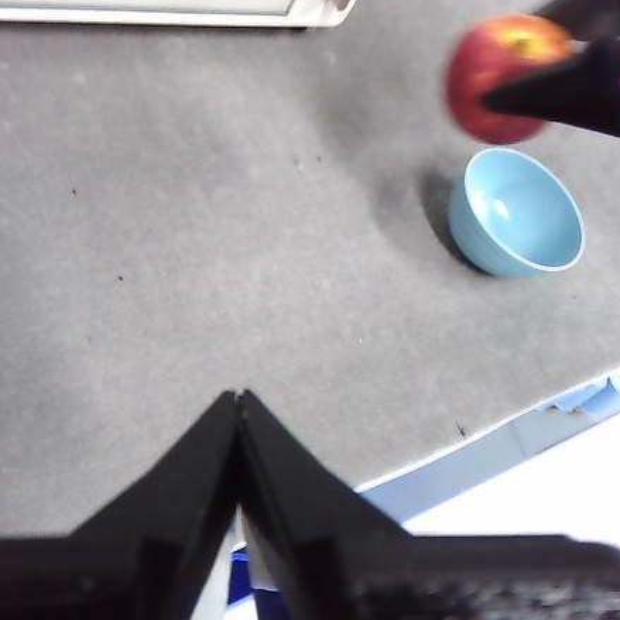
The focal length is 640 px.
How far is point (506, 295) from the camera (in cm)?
56.4
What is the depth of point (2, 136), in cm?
44.6
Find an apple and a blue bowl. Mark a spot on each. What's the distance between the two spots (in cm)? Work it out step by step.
Apple: at (503, 47), depth ≈ 36.5 cm
Blue bowl: at (516, 223), depth ≈ 59.1 cm
Difference in the image plane ≈ 13.2 cm
Depth difference = 59.1 - 36.5 = 22.6 cm
Straight-line distance = sqrt(difference in the image plane^2 + depth difference^2) = sqrt(13.2^2 + 22.6^2) = 26.2 cm
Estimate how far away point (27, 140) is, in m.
0.452
